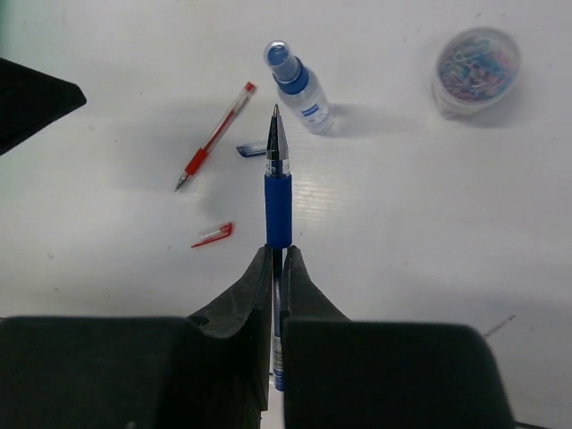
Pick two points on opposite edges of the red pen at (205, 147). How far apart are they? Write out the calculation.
True size: about 13.8 cm
Edge pixels: (175, 191), (252, 84)
Size in the image = sqrt((252 - 175)^2 + (191 - 84)^2) = 132 px
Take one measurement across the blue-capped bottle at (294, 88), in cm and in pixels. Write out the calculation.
True size: about 3.0 cm
Edge pixels: (279, 96), (316, 77)
Size in the image = sqrt((316 - 279)^2 + (96 - 77)^2) = 42 px
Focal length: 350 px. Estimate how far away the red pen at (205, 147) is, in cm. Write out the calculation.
Distance from the camera = focal length * true size / size in the image = 350 * 13.8 / 132 = 36.6 cm
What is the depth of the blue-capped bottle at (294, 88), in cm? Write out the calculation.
Distance from the camera = focal length * true size / size in the image = 350 * 3.0 / 42 = 25.0 cm
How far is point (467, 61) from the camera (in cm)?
26.7
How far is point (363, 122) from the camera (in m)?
0.329
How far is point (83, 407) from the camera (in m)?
0.029
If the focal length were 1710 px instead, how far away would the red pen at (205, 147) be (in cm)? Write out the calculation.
Distance from the camera = focal length * true size / size in the image = 1710 * 13.8 / 132 = 178.8 cm
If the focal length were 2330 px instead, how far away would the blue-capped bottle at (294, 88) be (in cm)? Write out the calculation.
Distance from the camera = focal length * true size / size in the image = 2330 * 3.0 / 42 = 166.4 cm
